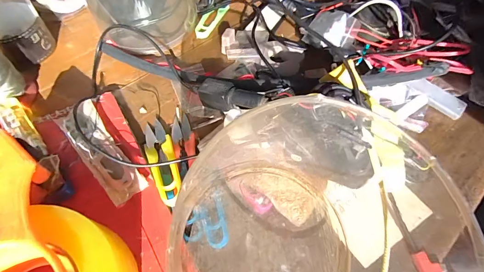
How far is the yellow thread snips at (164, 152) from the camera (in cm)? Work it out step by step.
Edge pixels: (148, 122), (173, 206)
Real size ≈ 8.0 cm
Apparent size = √((173 - 148)² + (206 - 122)²) = 88 px
Focal length ≈ 290 px
Depth = focal length × real size / apparent size = 290 × 8.0 / 88 = 26.4 cm
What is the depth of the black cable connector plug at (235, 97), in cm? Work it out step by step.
Edge pixels: (197, 86), (263, 103)
Real size ≈ 6.4 cm
Apparent size = √((263 - 197)² + (103 - 86)²) = 68 px
Depth = focal length × real size / apparent size = 290 × 6.4 / 68 = 27.3 cm
